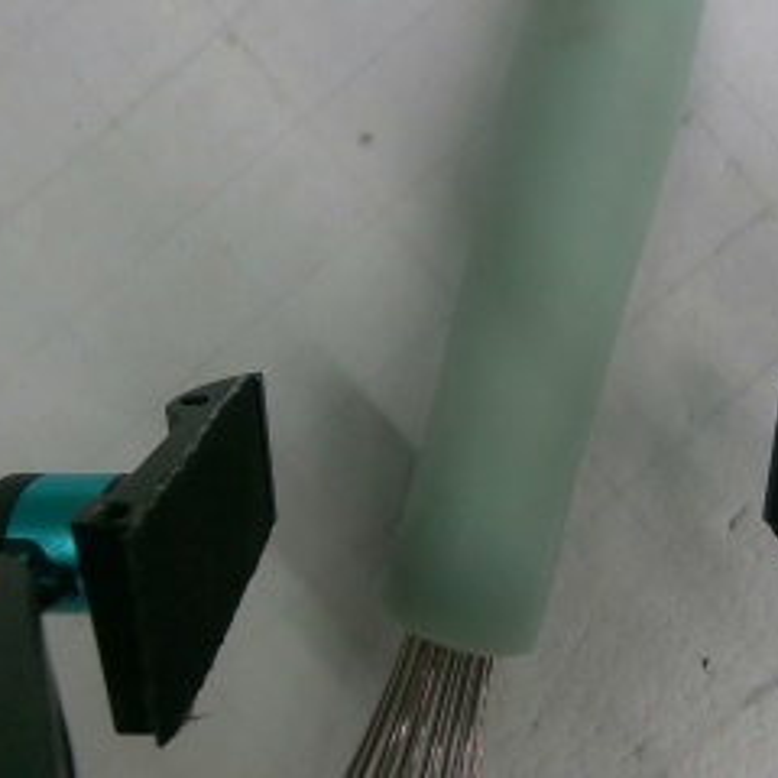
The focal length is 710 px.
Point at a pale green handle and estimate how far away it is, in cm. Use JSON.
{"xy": [601, 59], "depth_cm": 9.1}
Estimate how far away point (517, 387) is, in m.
0.091
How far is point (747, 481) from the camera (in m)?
0.110
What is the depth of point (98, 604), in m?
0.061
